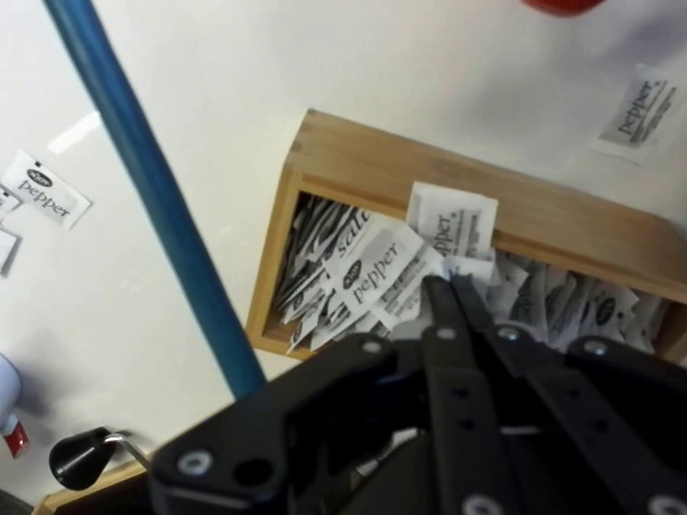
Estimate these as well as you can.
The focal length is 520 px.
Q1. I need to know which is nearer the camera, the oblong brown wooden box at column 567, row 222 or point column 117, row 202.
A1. It looks like the oblong brown wooden box at column 567, row 222 is nearer.

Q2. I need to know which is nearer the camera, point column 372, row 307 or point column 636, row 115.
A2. It looks like point column 372, row 307 is nearer.

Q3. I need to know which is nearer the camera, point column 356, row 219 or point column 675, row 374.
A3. It looks like point column 675, row 374 is nearer.

